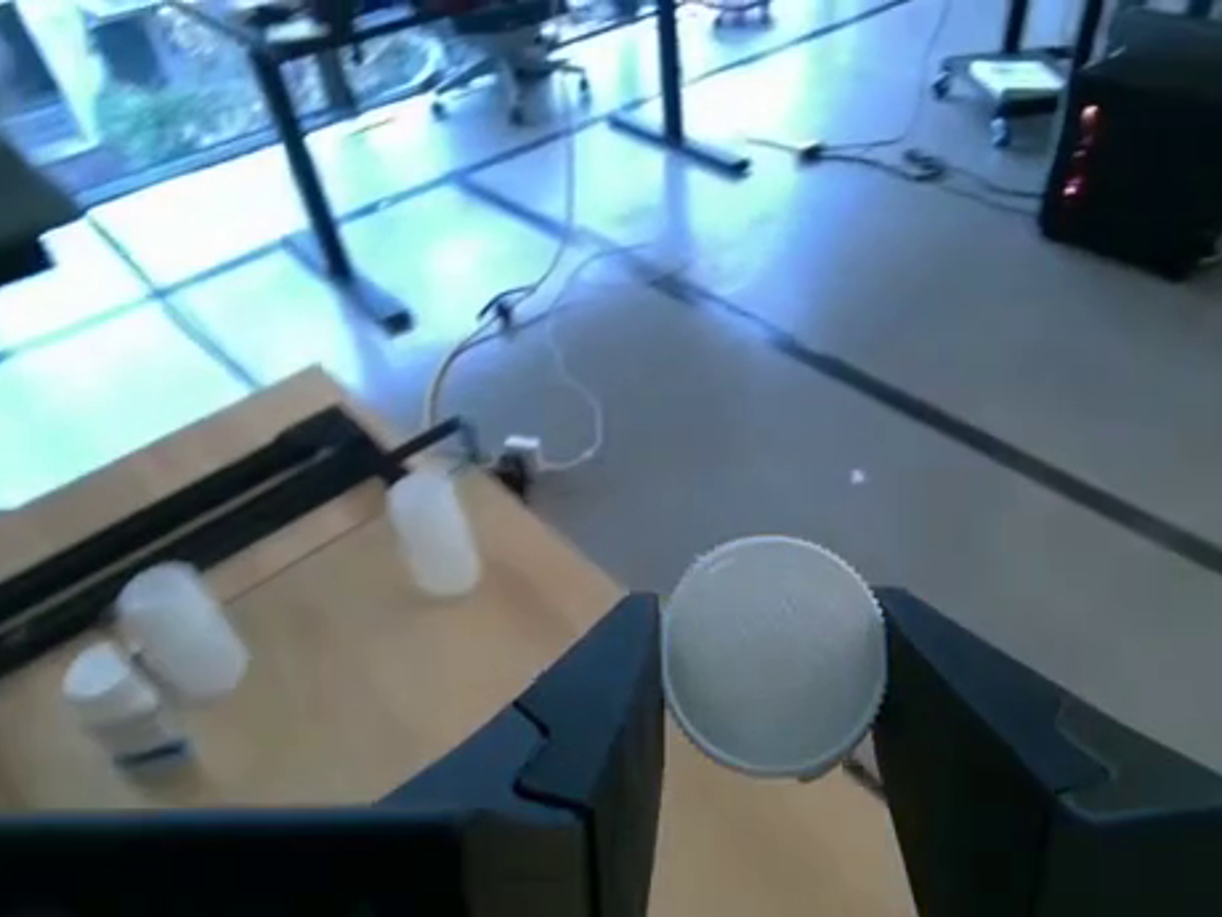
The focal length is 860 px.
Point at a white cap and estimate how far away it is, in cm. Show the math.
Location: (771, 652)
Endpoints: (773, 535), (773, 777)
Size in pixels = 777 - 535 = 242 px
Real size ≈ 2.6 cm
Distance from the camera = focal length · real size / size in pixels = 860 · 2.6 / 242 = 9.2 cm
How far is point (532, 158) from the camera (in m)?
3.231
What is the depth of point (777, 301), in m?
2.450
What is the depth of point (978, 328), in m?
2.315
